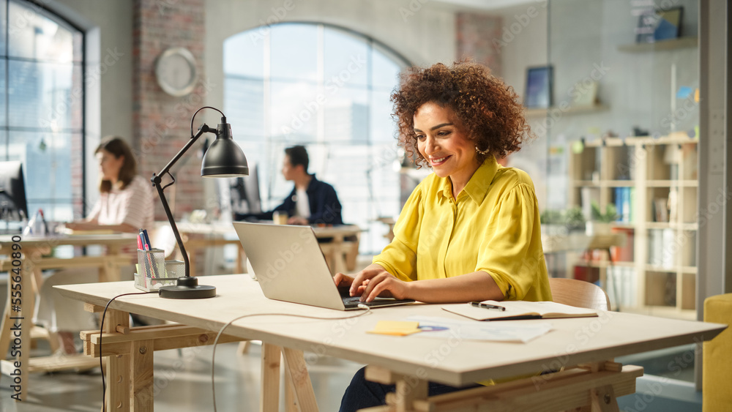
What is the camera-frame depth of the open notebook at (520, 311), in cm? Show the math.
Edges: (445, 310), (595, 310)
Actual span across the view ≈ 32.3 cm
Span in the image = 595 − 445 = 150 px
Focal length ≈ 680 px
Depth = focal length × actual span / span in the image = 680 × 32.3 / 150 = 146.4 cm
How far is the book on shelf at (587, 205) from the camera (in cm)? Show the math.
Edges: (589, 187), (589, 220)
Actual span across the view ≈ 20.6 cm
Span in the image = 220 − 187 = 33 px
Depth = focal length × actual span / span in the image = 680 × 20.6 / 33 = 424.5 cm
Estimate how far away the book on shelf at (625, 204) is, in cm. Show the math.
Edges: (623, 187), (623, 222)
Actual span across the view ≈ 20.8 cm
Span in the image = 222 − 187 = 35 px
Depth = focal length × actual span / span in the image = 680 × 20.8 / 35 = 404.1 cm
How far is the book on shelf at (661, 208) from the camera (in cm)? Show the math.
Edges: (660, 198), (661, 222)
Actual span across the view ≈ 13.1 cm
Span in the image = √((661 − 660)² + (222 − 198)²) = 24 px
Depth = focal length × actual span / span in the image = 680 × 13.1 / 24 = 371.2 cm
